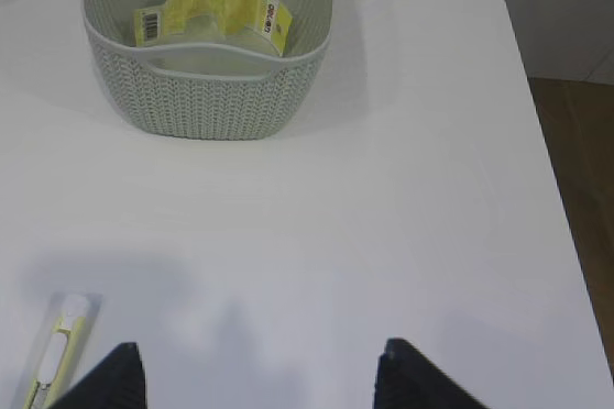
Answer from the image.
### Is the basket at [167, 101] to the gripper's left or to its right?
To bring the tool in line with the basket at [167, 101], nudge it left.

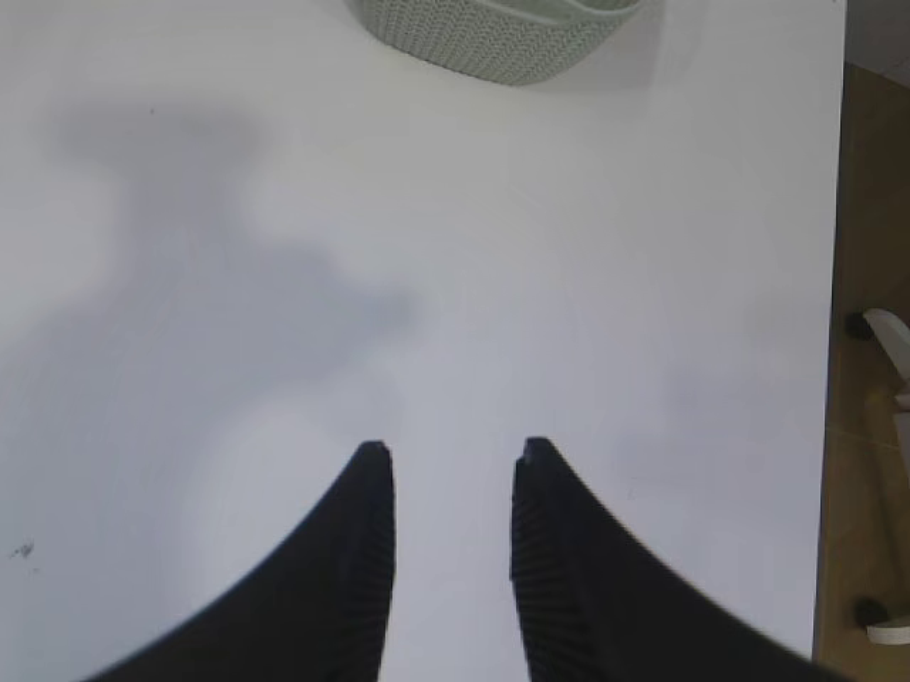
### Is the basket at [506, 41] to the gripper's left or to its right?
To bring the tool in line with the basket at [506, 41], nudge it right.

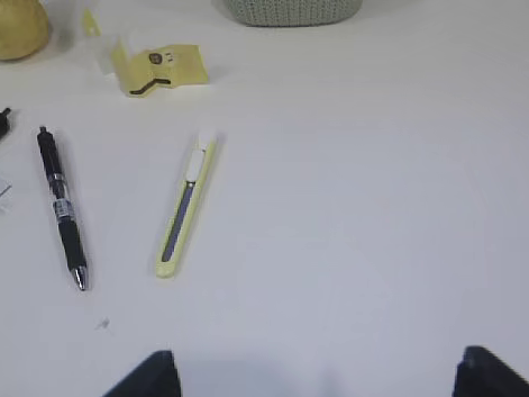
### Is the basket at [291, 16] to the gripper's left or to its right?
To bring the tool in line with the basket at [291, 16], nudge it left.

